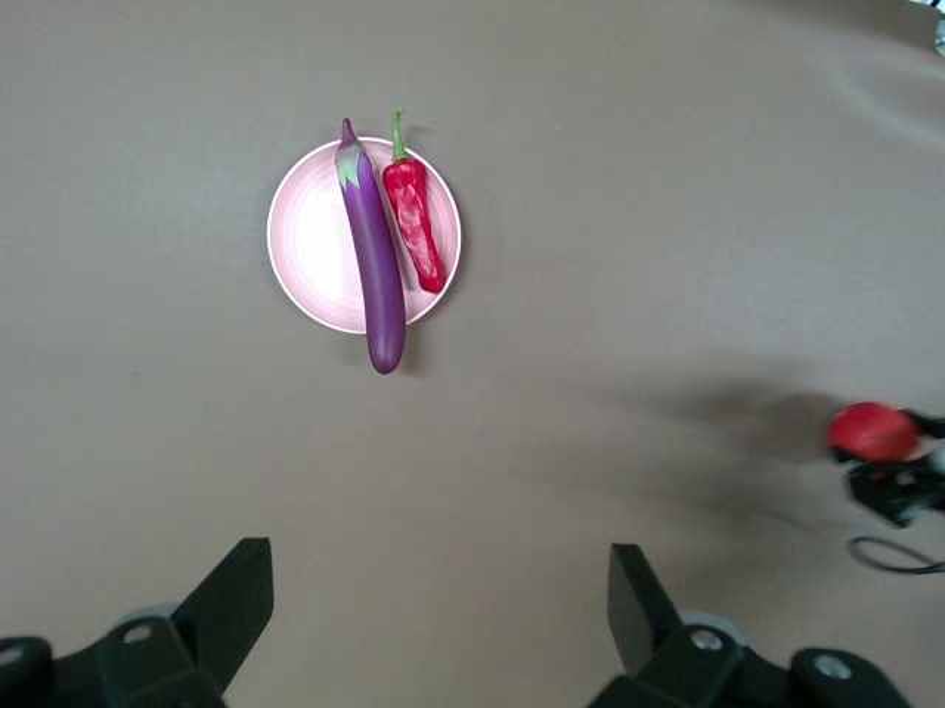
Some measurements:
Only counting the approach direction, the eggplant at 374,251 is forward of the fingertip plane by 0.40 m.
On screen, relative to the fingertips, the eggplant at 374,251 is higher.
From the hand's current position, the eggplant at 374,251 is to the left.
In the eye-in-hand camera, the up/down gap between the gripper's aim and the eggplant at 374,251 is 0.13 m up.
